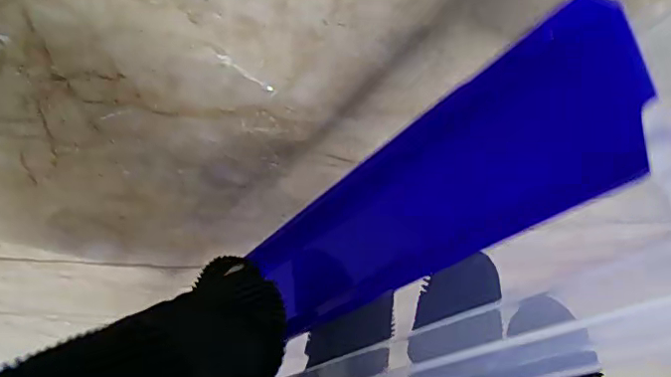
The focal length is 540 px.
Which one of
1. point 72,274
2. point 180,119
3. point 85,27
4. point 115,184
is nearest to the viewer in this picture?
point 85,27

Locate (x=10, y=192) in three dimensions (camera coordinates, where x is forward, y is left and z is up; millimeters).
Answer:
(150, 94, -1)

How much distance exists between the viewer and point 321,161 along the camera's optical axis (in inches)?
5.70

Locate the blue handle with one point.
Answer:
[485, 155]

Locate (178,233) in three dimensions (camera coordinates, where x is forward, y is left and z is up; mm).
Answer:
(175, 52, -15)

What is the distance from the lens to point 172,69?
0.378 ft

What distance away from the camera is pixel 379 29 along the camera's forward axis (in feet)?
0.36

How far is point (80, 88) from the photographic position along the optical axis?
11.8cm

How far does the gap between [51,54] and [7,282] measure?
13.5 centimetres

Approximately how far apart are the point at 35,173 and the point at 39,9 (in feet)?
0.19

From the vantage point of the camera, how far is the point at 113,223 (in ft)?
0.55

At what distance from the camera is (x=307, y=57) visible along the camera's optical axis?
0.12 m

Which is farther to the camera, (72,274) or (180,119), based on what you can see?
(72,274)

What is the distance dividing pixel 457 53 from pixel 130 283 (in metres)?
0.15

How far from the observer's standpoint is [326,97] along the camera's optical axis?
0.12 meters

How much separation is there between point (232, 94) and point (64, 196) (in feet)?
0.22

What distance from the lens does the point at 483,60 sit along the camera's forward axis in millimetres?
119

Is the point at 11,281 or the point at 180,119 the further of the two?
the point at 11,281
